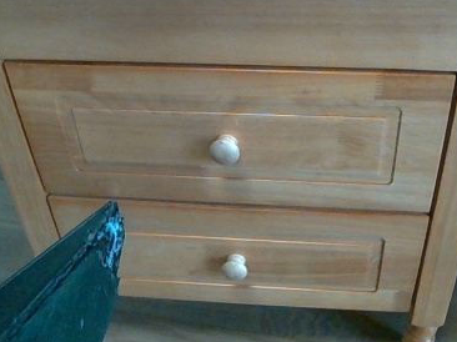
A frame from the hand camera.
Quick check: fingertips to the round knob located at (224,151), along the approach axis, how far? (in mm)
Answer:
around 271 millimeters
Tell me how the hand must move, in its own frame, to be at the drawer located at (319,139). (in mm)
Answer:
right: 27 millimeters, down: 171 millimeters, forward: 278 millimeters
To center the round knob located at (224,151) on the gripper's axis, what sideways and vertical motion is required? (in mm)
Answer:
left: 54 millimeters, down: 179 millimeters
